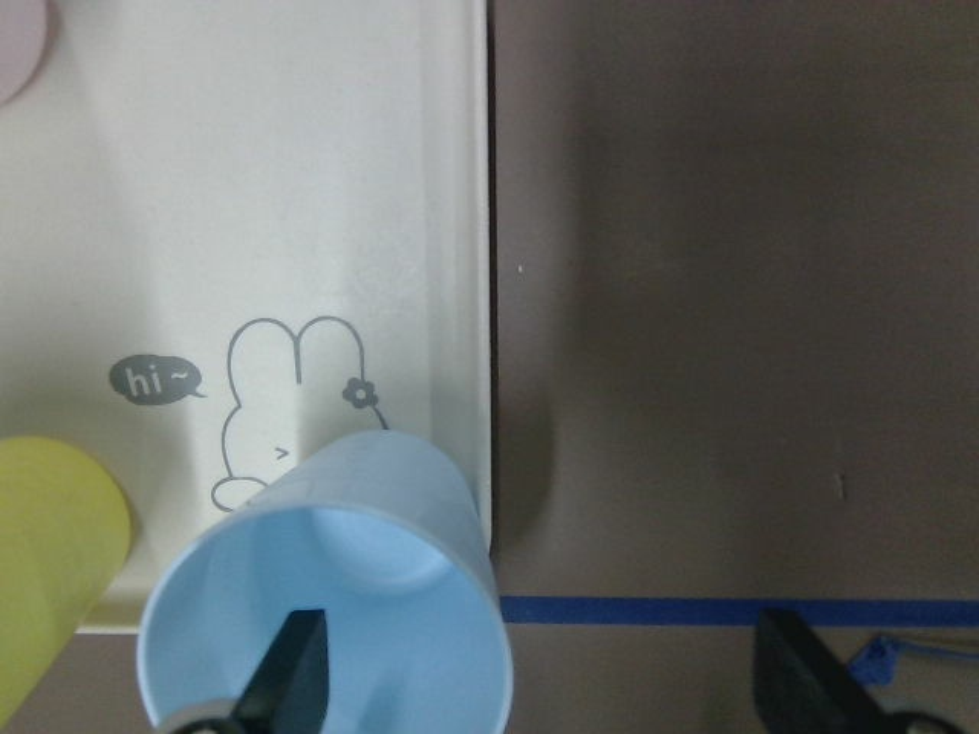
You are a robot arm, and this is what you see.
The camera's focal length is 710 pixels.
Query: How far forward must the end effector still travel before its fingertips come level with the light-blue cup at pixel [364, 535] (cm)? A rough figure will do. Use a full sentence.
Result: The forward offset of the light-blue cup at pixel [364, 535] from the gripper's fingertips along the gripper's axis is 7 cm.
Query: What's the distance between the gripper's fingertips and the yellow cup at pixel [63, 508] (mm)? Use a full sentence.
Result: The gap from the gripper tips to the yellow cup at pixel [63, 508] is around 134 mm.
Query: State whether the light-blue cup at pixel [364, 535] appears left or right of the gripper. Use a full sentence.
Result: Horizontally, the light-blue cup at pixel [364, 535] is offset from the gripper to the left.
